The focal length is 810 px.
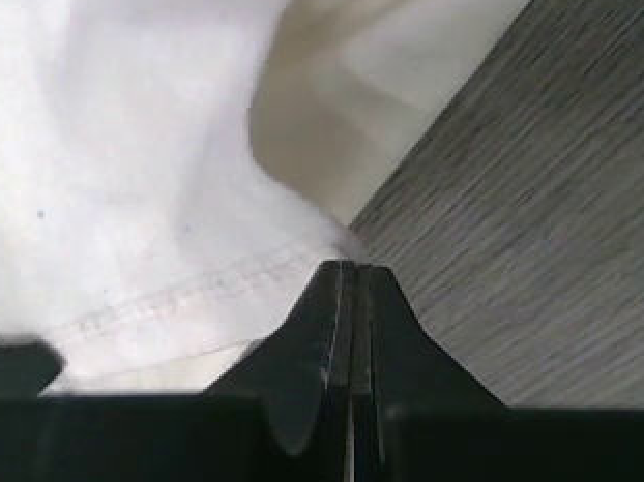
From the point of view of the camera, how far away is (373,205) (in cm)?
19.8

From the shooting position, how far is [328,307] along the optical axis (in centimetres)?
12.0

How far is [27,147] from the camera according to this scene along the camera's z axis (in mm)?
240

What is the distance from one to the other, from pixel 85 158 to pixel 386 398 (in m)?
0.166

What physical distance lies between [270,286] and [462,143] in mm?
72

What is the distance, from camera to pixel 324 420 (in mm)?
80

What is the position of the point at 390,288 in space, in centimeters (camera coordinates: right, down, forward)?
(1.1, 0.8, 13.1)

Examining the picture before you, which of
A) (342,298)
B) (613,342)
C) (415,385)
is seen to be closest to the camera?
(415,385)

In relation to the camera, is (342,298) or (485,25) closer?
(342,298)

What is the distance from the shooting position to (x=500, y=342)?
7.79 inches

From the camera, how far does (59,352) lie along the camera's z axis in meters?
0.281

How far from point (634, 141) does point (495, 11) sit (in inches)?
1.47

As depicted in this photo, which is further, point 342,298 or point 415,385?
point 342,298

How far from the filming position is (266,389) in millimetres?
90

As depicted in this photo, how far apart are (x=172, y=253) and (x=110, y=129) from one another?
0.127 ft

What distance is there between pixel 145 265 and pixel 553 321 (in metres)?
0.118

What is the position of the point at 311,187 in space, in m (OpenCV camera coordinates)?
(-0.002, -0.014, 0.203)

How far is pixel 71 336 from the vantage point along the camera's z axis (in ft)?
0.897

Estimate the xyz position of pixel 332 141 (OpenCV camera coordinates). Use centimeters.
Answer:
(0.3, -2.4, 19.2)

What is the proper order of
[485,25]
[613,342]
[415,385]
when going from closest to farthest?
[415,385]
[485,25]
[613,342]

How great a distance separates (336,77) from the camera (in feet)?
0.591

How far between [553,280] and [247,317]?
0.293ft
